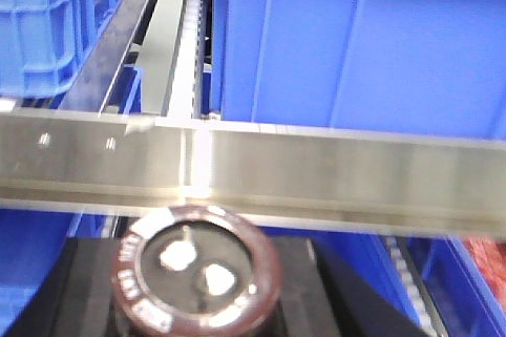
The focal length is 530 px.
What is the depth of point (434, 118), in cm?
42.8
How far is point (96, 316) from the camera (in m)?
0.087
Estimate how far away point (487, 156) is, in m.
0.453
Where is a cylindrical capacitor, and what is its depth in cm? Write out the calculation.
Position in the image: (197, 271)
Edge pixels: (116, 304), (275, 304)
Apparent size = 275 − 116 = 159 px
Physical size ≈ 2.5 cm
Depth = focal length × physical size / apparent size = 530 × 2.5 / 159 = 8.3 cm
